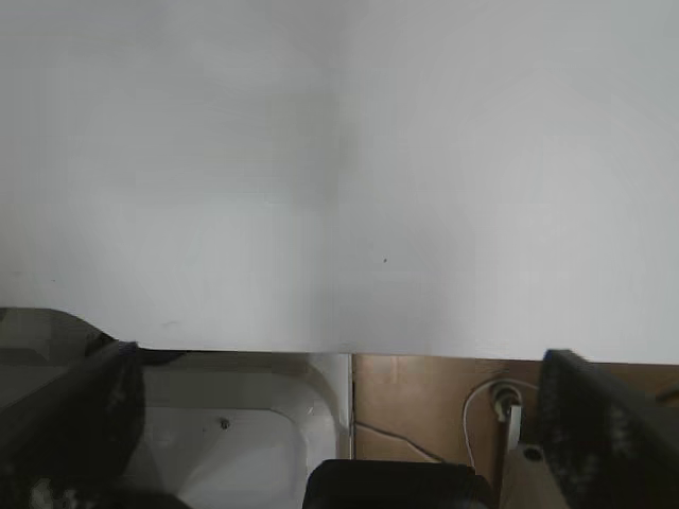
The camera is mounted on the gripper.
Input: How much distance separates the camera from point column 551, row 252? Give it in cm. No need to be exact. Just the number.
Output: 27
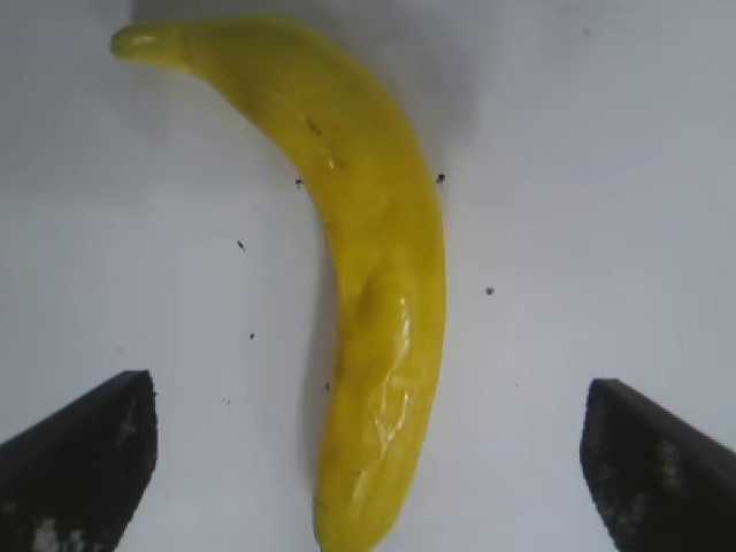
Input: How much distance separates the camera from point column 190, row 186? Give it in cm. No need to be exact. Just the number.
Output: 19
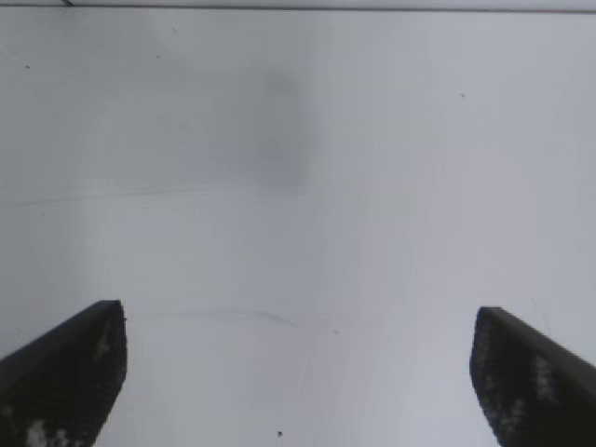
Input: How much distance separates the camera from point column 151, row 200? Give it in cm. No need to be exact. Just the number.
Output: 27
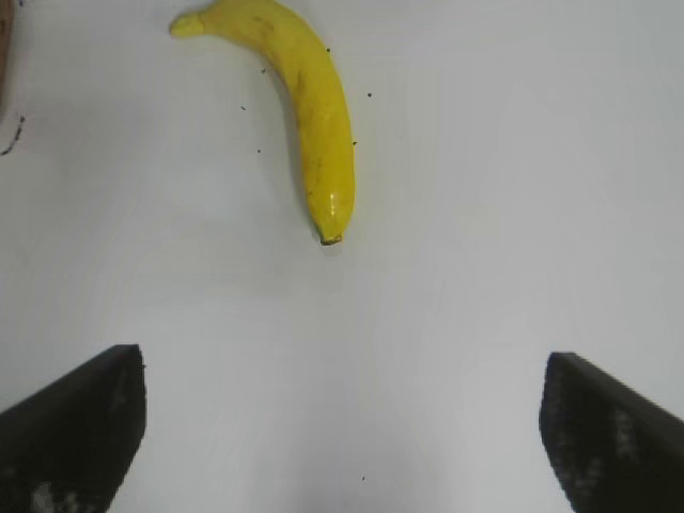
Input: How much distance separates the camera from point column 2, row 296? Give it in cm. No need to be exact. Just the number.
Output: 36
